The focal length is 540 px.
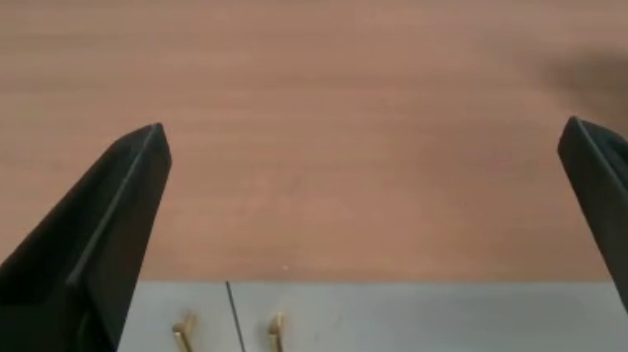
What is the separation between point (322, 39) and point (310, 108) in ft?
0.487

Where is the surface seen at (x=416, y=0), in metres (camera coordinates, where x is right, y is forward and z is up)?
(0.147, 0.747, 0.250)

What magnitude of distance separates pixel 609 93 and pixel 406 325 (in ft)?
1.116

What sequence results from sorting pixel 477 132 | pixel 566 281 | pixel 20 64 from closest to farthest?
1. pixel 566 281
2. pixel 477 132
3. pixel 20 64

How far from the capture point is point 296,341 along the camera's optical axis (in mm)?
499

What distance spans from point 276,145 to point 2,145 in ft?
0.890

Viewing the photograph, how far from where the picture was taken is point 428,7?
72.9 centimetres

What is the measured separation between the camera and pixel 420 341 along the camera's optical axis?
500 millimetres

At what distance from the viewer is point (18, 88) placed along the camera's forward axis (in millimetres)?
600

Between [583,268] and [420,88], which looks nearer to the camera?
[583,268]

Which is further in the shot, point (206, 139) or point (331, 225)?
point (206, 139)

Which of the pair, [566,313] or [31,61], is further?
[31,61]

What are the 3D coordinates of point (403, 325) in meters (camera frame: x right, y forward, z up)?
(0.081, 0.475, -0.133)

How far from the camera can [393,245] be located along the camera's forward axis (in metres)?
0.423

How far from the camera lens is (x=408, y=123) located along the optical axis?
0.538m

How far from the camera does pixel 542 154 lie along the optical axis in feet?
1.633

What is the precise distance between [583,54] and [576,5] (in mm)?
146

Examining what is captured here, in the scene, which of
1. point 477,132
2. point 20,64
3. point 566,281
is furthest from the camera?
point 20,64

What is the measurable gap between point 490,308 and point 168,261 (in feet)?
0.892

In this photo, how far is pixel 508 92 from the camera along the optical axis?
1.882 ft

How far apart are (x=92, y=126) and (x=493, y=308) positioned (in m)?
0.425

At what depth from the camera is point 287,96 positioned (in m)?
0.574

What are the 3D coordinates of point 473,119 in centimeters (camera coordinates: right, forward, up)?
(16.4, 53.8, 5.8)
